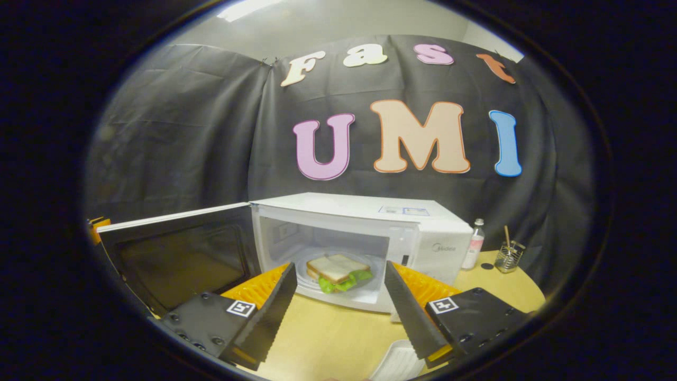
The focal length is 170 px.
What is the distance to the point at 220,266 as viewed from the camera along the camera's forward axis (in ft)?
0.794

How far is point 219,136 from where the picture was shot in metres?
0.644

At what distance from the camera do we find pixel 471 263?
0.364m

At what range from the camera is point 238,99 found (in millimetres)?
679

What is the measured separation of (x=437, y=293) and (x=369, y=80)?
2.659ft

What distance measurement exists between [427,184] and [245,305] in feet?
1.970

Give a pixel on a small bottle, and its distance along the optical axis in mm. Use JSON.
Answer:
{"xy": [475, 251], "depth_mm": 360}

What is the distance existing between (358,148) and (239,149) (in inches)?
24.36

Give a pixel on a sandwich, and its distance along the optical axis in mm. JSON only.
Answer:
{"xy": [336, 269], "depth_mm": 350}

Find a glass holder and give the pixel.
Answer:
[508,257]

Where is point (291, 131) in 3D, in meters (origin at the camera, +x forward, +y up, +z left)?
(0.739, 0.340, 0.229)

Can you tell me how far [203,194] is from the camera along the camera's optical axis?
61.0 cm

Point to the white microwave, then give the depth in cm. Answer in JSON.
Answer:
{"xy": [370, 217], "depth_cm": 24.6}

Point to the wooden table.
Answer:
[328, 338]

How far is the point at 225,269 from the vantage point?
251 millimetres

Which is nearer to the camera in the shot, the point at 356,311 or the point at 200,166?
the point at 356,311

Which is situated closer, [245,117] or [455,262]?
[455,262]

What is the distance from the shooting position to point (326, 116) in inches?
26.09

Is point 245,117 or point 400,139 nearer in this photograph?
point 400,139

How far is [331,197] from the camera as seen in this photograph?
0.504 metres

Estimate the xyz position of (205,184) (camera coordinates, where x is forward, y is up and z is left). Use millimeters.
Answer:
(618, 53, 635)

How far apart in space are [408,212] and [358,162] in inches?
15.01

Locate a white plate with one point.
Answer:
(396, 362)
